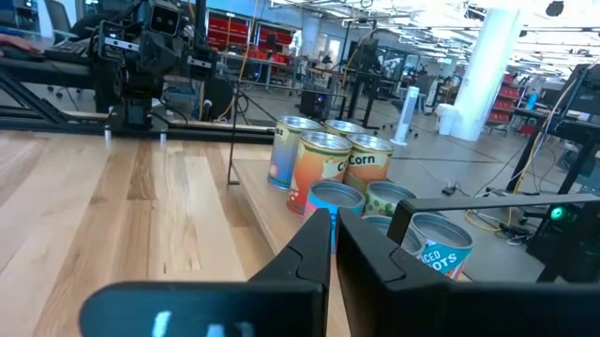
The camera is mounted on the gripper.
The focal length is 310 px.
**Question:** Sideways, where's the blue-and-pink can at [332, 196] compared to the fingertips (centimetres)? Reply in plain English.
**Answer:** The off-center distance of the blue-and-pink can at [332, 196] from the gripper centerline is 2.4 centimetres right.

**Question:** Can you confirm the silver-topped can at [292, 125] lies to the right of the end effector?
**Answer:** no

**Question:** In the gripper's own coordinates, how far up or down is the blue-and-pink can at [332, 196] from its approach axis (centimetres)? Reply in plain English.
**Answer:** The TCP, moving up or down in the tool frame to center on the blue-and-pink can at [332, 196], needs to go 9.5 centimetres down.

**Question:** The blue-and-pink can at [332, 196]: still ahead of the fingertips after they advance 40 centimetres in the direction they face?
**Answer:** no

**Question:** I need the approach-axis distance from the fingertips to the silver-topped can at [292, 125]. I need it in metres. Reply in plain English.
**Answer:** The fingertips would draw level with the silver-topped can at [292, 125] after a forward move of 0.346 metres.

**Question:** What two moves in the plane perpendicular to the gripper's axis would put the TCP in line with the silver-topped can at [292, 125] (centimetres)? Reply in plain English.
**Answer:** In the gripper's frame, pointing the fingers straight at the silver-topped can at [292, 125] calls for a shift of 2.5 centimetres left and 3.8 centimetres down.

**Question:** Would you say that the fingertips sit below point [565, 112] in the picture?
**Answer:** Yes.

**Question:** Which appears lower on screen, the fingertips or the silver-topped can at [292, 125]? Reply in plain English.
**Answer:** In the photo, the fingertips appear lower than the silver-topped can at [292, 125].

